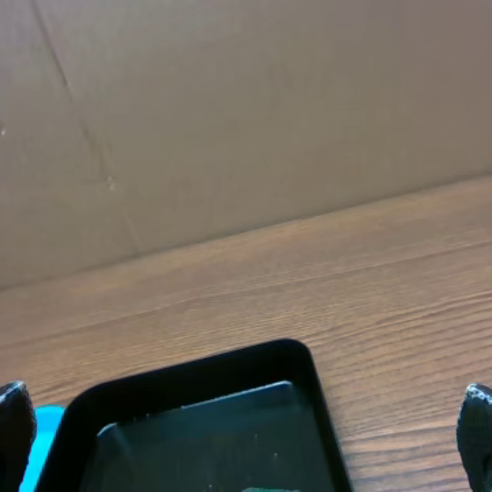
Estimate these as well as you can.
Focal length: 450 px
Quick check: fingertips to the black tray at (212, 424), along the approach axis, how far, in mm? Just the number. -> 171
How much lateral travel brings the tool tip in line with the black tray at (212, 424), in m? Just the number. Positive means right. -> -0.024
